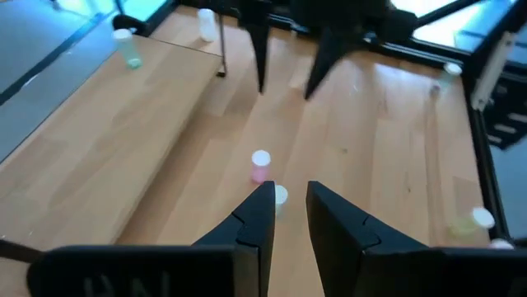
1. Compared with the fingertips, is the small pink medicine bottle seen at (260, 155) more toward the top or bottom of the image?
top
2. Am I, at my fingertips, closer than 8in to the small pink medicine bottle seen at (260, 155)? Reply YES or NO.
NO
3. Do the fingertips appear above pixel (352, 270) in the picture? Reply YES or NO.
YES
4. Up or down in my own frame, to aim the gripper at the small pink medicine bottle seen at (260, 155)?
down
